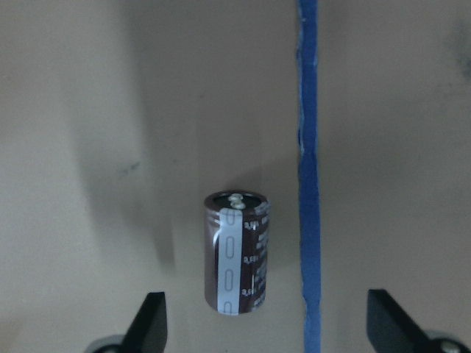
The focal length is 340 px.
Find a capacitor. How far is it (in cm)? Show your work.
Position in the image: (236, 220)
Edges: (237, 190), (237, 314)
Apparent span = 314 - 190 = 124 px
Real span ≈ 5.6 cm
Distance = focal length · real span / apparent span = 340 · 5.6 / 124 = 15.4 cm
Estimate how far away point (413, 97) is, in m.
0.161
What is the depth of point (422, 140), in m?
0.168
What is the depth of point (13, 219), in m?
0.163
